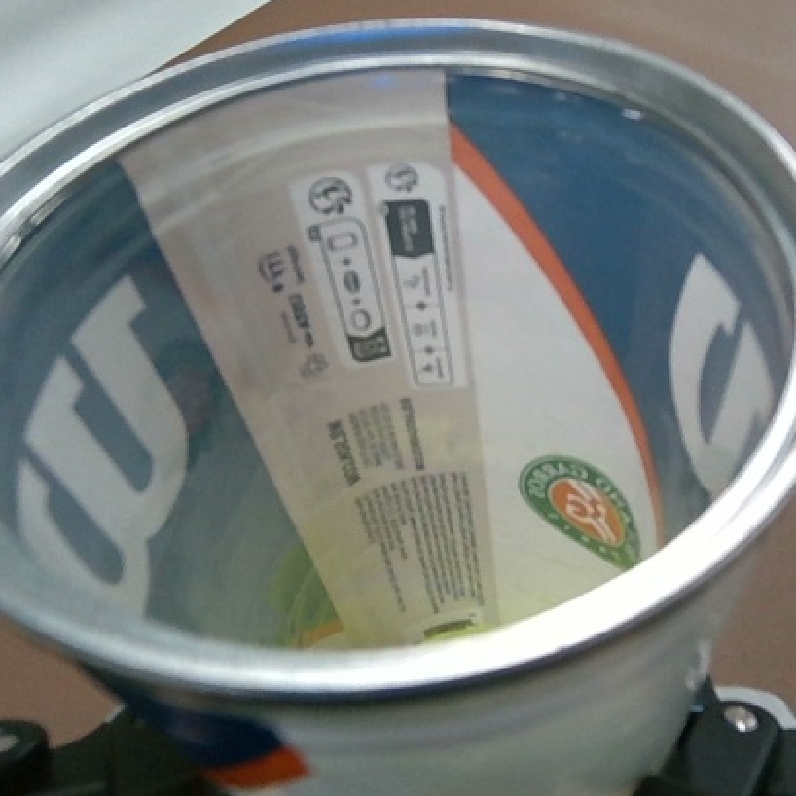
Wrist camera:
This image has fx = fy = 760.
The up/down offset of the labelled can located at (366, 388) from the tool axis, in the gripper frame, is 59 mm up.
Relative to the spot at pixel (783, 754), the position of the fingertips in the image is higher.
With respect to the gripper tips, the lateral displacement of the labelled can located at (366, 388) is 23 mm to the left.
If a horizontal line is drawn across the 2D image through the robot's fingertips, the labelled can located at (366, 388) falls above it.
